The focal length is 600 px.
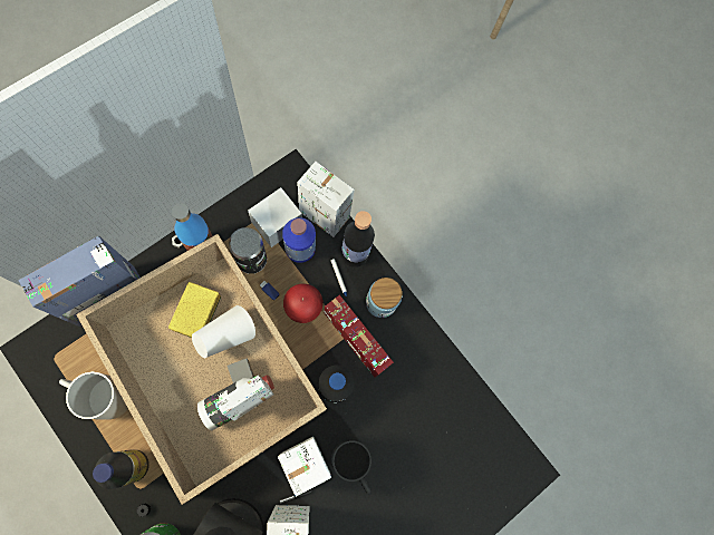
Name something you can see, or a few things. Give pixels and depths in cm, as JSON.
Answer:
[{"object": "box", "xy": [357, 336], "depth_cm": 118.2}, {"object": "bottle", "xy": [336, 383], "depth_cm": 109.1}, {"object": "mug", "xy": [351, 461], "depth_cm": 119.7}]

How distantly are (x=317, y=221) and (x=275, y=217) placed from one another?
4.02 inches

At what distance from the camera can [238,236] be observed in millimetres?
1176

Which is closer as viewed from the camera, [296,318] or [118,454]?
[118,454]

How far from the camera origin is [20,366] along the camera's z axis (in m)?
1.204

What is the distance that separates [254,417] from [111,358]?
29.9 cm

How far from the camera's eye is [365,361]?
120.9 cm

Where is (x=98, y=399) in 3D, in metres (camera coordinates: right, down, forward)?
(-0.515, 0.263, 1.193)

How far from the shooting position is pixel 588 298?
228.8 cm

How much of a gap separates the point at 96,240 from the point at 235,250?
9.86 inches

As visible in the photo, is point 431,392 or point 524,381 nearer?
point 431,392

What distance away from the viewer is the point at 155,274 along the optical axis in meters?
1.148

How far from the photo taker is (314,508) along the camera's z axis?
117.4 centimetres

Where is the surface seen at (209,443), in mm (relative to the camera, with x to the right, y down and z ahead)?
(-293, 349, 1187)

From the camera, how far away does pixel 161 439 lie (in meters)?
1.122

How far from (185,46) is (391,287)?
0.692 meters

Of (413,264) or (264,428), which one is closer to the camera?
(264,428)

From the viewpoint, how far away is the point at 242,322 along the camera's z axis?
1178mm
